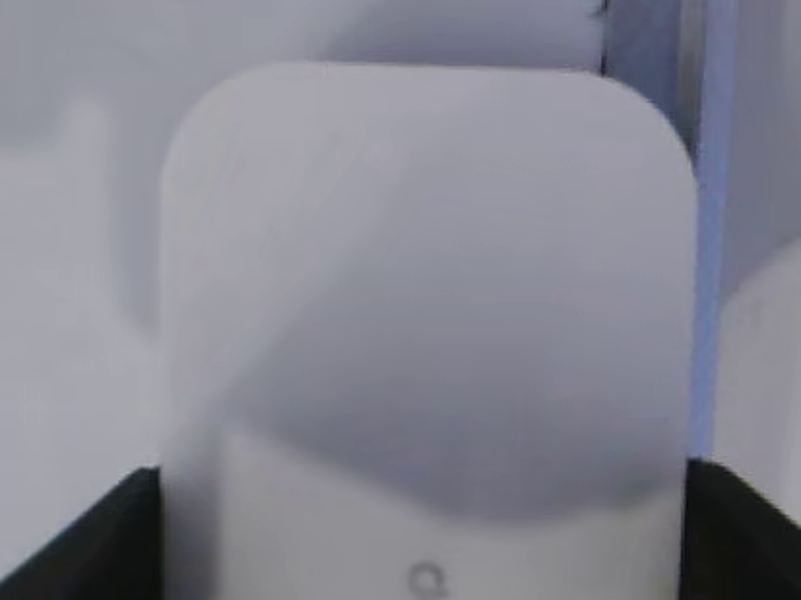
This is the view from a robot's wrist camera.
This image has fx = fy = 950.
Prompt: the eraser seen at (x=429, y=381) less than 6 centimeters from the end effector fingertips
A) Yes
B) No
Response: A

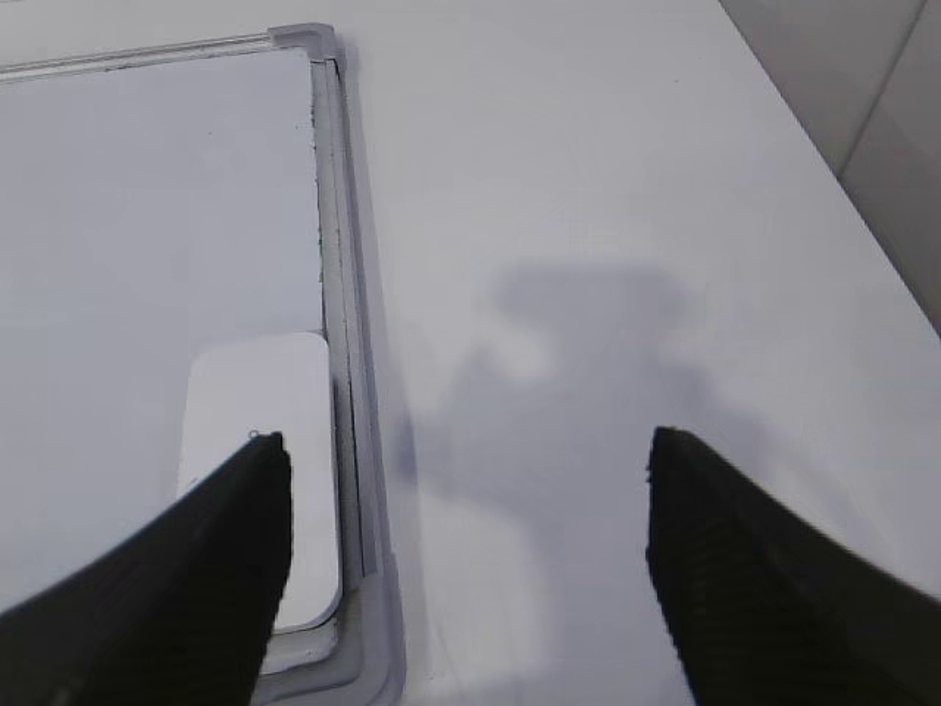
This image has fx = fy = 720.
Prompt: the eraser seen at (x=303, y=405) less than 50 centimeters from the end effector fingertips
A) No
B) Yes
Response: B

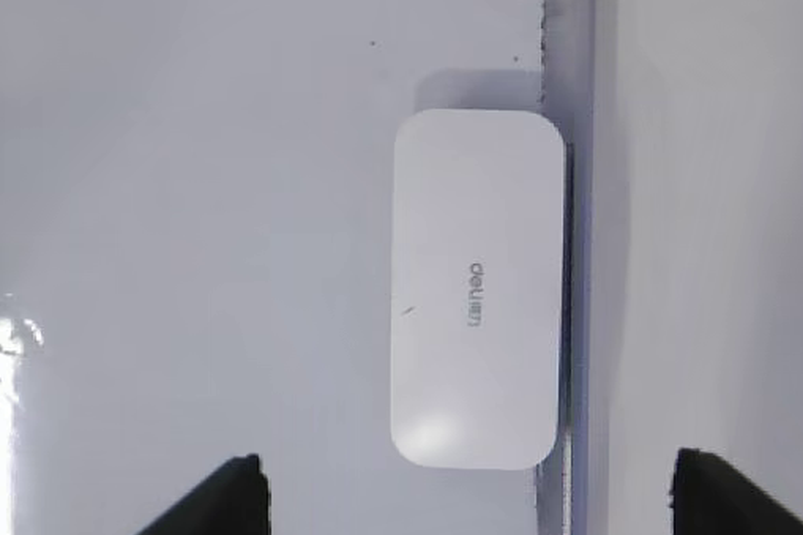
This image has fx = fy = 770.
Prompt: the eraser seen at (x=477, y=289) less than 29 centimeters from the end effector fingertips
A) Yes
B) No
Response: A

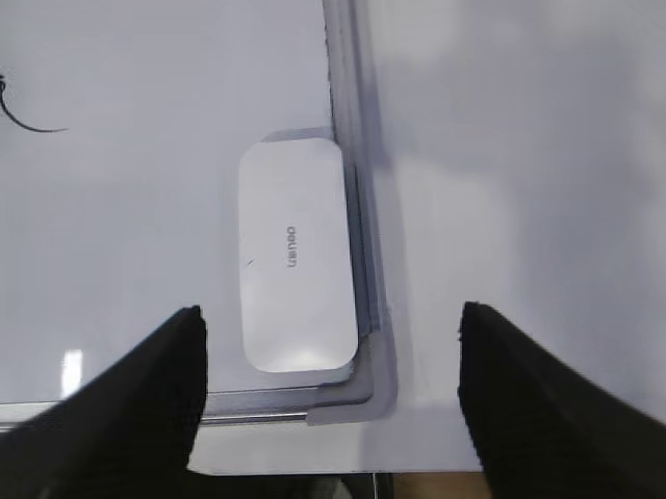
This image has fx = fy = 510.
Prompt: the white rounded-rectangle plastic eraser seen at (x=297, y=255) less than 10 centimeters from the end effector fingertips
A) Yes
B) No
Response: B

